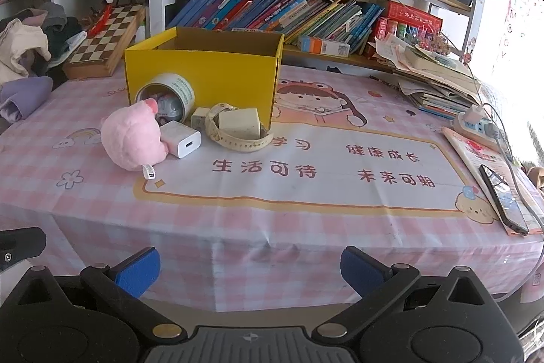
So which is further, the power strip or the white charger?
The power strip
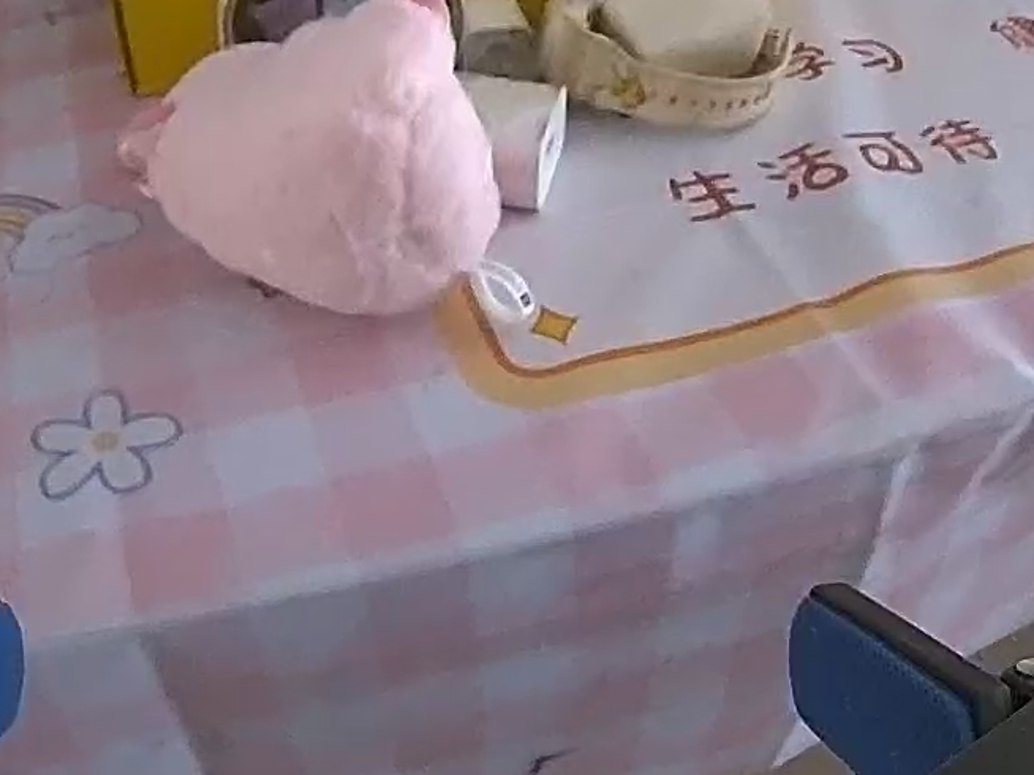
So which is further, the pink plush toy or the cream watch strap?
The cream watch strap
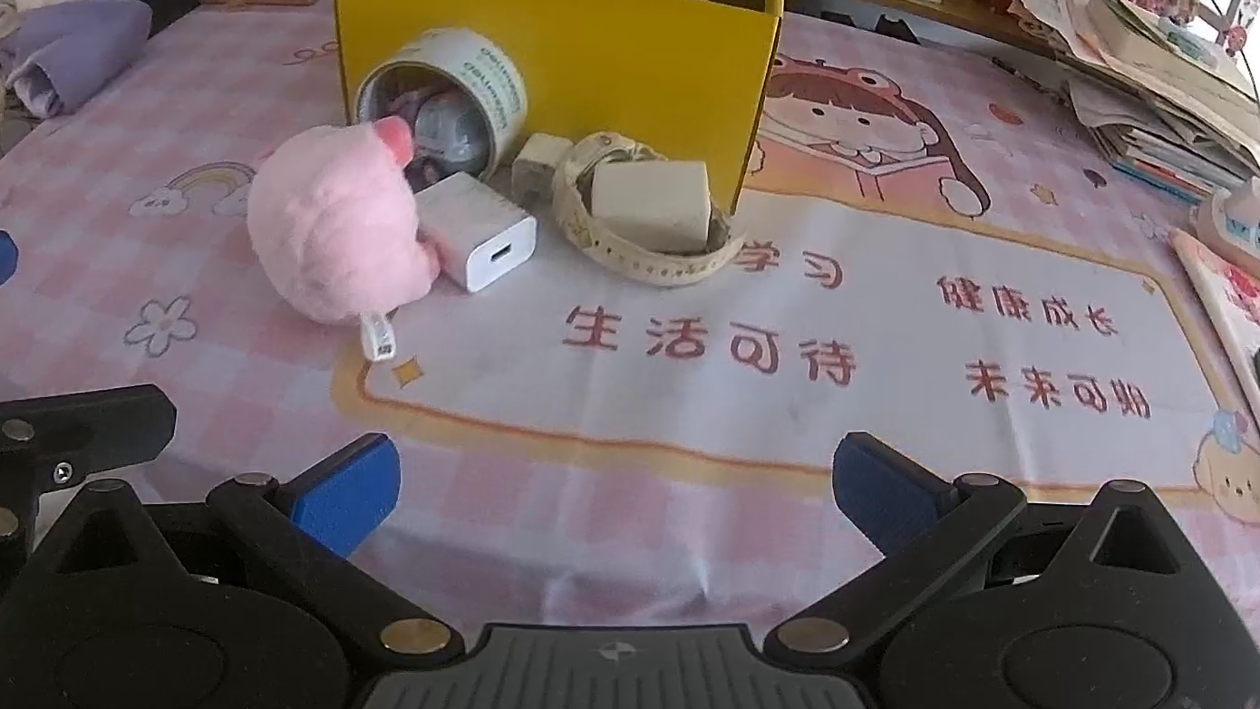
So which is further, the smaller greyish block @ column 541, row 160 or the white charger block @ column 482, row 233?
The smaller greyish block
